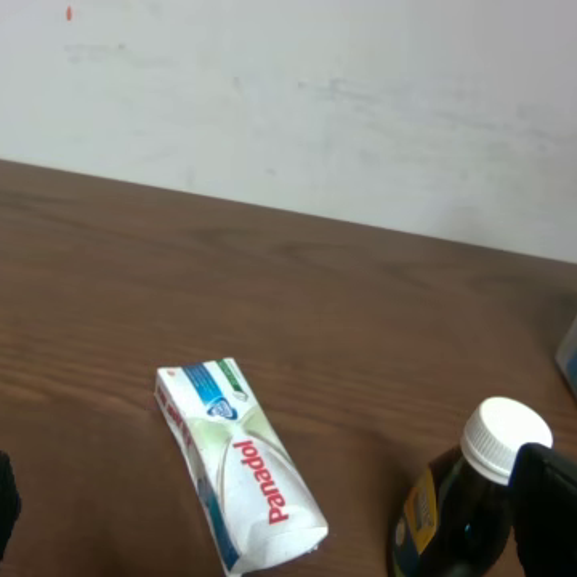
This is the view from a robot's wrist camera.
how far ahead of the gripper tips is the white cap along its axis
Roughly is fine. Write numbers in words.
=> Ninety-two millimetres.
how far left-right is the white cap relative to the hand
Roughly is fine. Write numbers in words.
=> Right by one hundred two millimetres.
